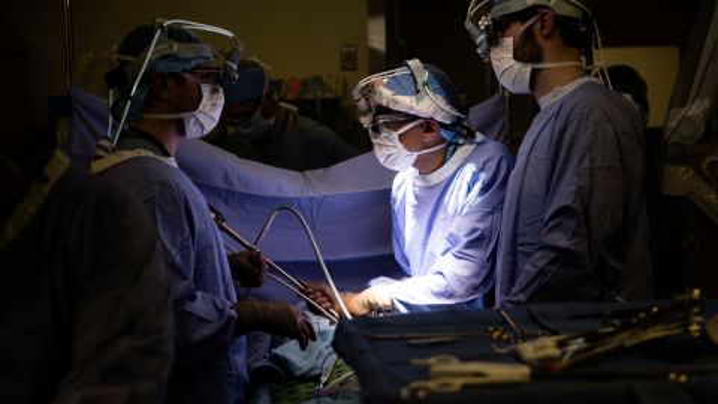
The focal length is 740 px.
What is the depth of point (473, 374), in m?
1.133
